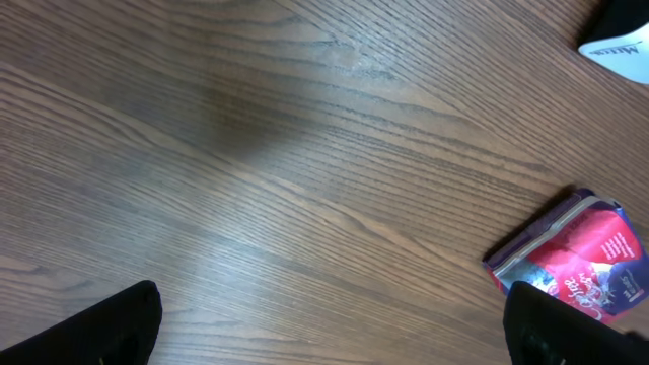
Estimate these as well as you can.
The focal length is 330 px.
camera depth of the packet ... 0.30 m
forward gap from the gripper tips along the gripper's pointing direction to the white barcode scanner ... 0.19 m
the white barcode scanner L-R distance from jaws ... Right: 0.21 m
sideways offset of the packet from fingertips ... Right: 0.23 m
